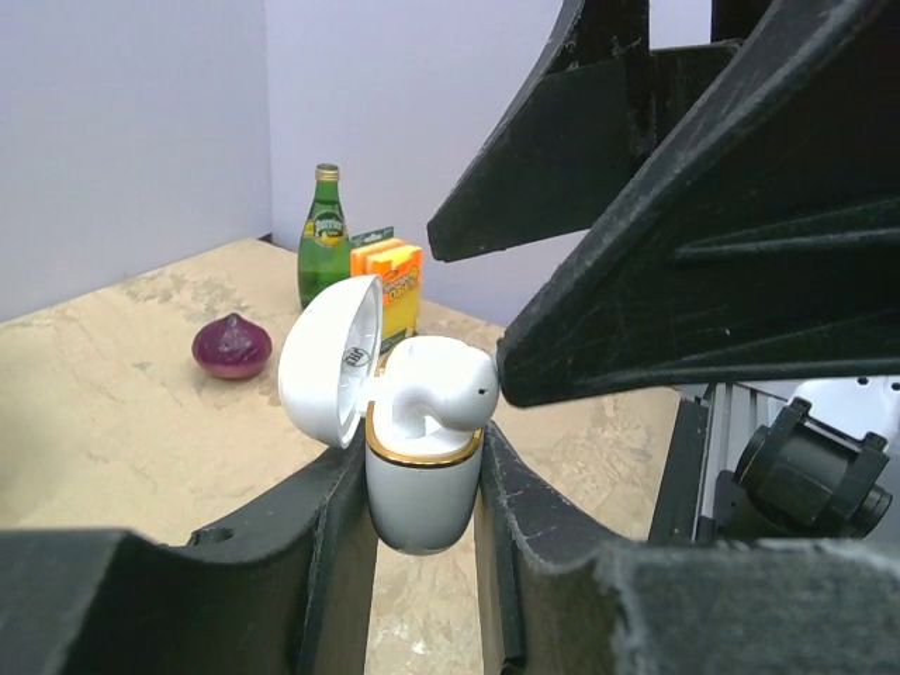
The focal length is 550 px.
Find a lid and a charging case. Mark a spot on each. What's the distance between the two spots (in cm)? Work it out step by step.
Lid: pixel (332, 345), depth: about 9.7 cm
Charging case: pixel (419, 478), depth: about 9.6 cm
Difference across the image: about 2.8 cm
Depth difference = 9.7 - 9.6 = 0.1 cm
Straight-line distance = sqrt(difference across the image^2 + depth difference^2) = sqrt(2.8^2 + 0.1^2) = 2.8 cm
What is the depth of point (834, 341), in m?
0.092
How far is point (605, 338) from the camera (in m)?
0.095
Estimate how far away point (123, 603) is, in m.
0.034
